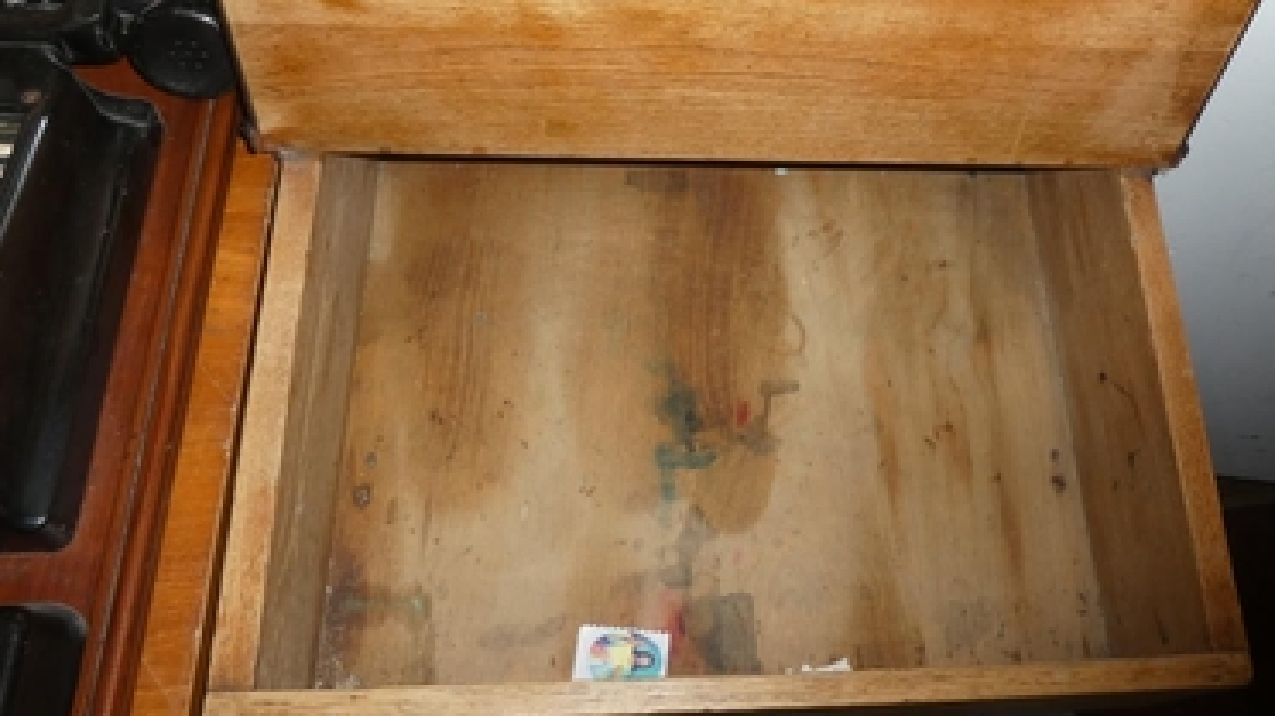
(1) Tell me how long the desk interior compartment is, end to end. In mm, please. Just the number.
Solution: 623
(2) Depth of the desk interior compartment from the viewer, in mm? Just the number.
Solution: 847
